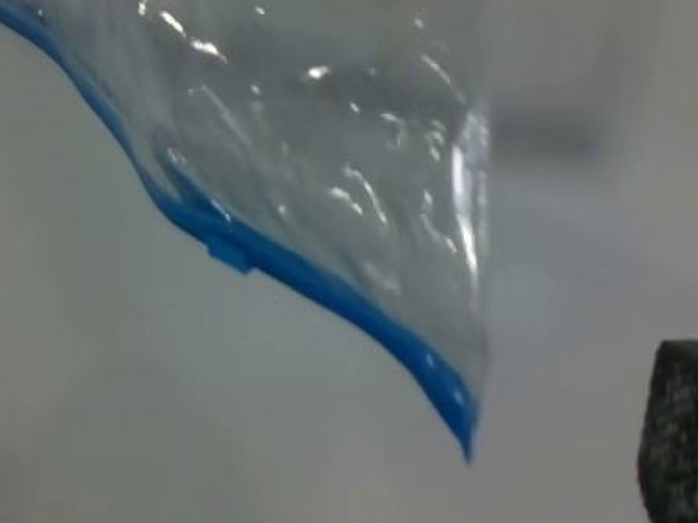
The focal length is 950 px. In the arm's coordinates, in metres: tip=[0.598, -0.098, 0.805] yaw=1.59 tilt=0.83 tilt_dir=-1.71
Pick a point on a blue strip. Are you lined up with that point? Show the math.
Blue strip: at (433, 373)
Spot straight below the gripper: (580, 260)
Error right in the picture ≈ -0.031 m
Error up in the picture ≈ -0.035 m
Picture right, in the arm's axes = (cos(yaw), sin(yaw)) = (cos(1.59), sin(1.59)) = (-0.019, 1.000)
Picture up, in the arm's axes = (-sin(yaw), cos(yaw)) = (-1.000, -0.019)
Move = error right × picture right + error up × picture up = -0.031 × (-0.019, 1.000) + (-0.035) × (-1.000, -0.019) = (0.036, -0.030) m
New position = tip + move = (0.598, -0.098) + (0.036, -0.030) = (0.634, -0.128) m
Length of the move = √(0.036² + (-0.030)²) = 0.047 m
Lined up (within 0.02 m)? 0.047 ≥ 0.02, so no
